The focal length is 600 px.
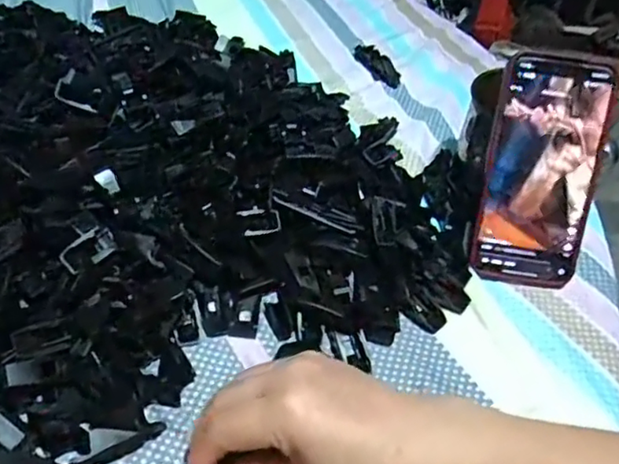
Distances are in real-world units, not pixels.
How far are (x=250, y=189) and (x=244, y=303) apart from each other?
0.270ft

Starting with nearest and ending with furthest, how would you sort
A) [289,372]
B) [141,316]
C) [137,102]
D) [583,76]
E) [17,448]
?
[289,372] < [17,448] < [141,316] < [583,76] < [137,102]

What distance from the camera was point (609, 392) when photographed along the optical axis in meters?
0.384

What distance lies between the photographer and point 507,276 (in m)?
0.441

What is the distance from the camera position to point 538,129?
1.384 ft

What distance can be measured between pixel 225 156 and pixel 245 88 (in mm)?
74

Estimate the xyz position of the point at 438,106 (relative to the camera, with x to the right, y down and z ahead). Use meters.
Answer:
(0.129, -0.126, 0.602)

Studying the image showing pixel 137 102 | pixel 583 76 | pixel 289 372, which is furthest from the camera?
pixel 137 102

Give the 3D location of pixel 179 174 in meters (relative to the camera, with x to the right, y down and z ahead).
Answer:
(-0.093, -0.041, 0.432)

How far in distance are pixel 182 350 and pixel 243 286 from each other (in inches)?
2.34

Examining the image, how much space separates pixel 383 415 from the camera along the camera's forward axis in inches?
11.18

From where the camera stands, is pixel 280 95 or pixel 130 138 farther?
pixel 280 95

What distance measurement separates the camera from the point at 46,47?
549mm

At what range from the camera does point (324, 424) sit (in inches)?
10.50

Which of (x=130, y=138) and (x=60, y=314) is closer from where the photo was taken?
(x=60, y=314)

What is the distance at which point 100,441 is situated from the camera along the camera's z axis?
1.081 ft

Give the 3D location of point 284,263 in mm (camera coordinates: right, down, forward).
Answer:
(-18, 22, 419)

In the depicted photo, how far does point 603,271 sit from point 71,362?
1.258 feet

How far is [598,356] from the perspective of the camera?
403mm

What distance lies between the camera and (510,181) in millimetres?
432

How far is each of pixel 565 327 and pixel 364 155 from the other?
199 millimetres

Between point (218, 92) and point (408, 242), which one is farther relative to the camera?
point (218, 92)

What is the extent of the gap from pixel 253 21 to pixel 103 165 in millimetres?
374
